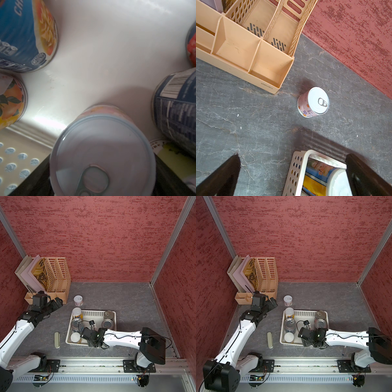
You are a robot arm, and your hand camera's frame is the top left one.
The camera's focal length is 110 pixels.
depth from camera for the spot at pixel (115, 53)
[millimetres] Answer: Looks like 135 mm.
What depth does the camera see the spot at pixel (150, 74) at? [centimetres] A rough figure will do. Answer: 14 cm from the camera.
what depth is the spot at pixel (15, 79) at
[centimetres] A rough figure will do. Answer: Close to 13 cm.
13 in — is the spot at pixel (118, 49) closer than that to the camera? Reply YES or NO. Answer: YES.
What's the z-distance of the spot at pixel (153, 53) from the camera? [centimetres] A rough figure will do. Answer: Maybe 13 cm.
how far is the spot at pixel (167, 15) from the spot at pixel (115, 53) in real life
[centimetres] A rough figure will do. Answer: Just about 8 cm.
